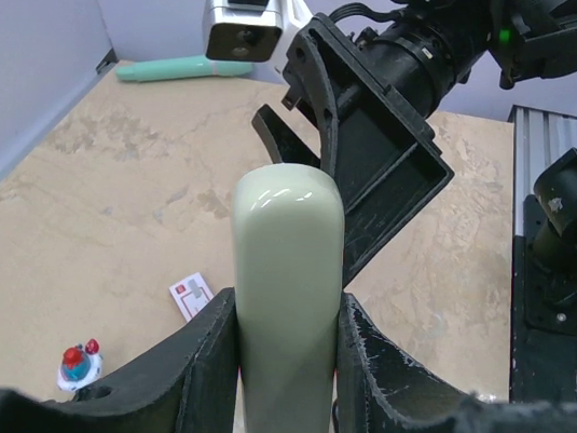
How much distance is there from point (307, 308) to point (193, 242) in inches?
19.28

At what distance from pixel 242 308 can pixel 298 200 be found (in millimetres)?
33

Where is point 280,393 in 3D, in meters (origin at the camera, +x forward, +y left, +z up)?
(0.130, 0.002, -0.050)

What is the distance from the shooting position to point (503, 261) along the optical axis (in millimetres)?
549

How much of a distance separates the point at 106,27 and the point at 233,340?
2.989ft

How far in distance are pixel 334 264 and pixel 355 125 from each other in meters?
0.13

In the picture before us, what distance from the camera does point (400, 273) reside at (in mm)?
545

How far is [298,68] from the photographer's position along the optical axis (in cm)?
23.4

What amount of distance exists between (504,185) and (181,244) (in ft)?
1.46

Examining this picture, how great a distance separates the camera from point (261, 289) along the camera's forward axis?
11.5 centimetres

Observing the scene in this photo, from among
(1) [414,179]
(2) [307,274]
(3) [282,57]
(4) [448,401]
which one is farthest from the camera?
(3) [282,57]

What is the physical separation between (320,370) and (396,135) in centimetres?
13.6

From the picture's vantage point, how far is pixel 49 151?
0.72 m

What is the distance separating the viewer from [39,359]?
499 millimetres

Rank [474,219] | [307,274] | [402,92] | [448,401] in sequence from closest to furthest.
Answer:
[448,401] < [307,274] < [402,92] < [474,219]

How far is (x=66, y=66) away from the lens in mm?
803

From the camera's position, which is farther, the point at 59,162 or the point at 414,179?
the point at 59,162

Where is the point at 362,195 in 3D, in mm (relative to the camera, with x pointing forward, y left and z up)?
(220, -36, 10)

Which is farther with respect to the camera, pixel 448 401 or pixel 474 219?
pixel 474 219

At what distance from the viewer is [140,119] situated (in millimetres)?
760

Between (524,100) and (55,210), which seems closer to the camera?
(55,210)

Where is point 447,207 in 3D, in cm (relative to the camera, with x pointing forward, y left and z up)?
(61.0, -21.3, 1.1)

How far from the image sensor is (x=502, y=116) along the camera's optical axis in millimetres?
746
